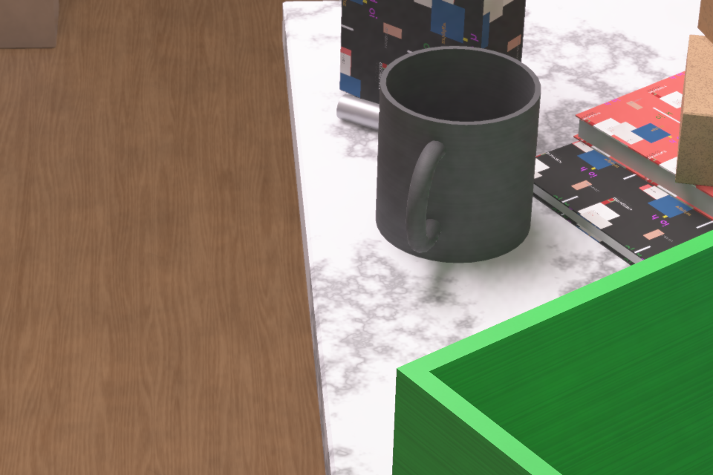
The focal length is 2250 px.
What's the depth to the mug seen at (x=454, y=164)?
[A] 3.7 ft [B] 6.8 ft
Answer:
A
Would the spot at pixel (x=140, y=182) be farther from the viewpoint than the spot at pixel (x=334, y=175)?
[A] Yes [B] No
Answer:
A
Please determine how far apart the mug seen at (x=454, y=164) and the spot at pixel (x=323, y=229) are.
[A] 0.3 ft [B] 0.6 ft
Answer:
A
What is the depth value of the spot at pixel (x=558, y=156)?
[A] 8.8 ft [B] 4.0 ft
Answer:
B
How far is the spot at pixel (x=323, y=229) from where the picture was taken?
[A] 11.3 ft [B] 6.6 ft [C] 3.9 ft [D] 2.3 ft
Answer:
C
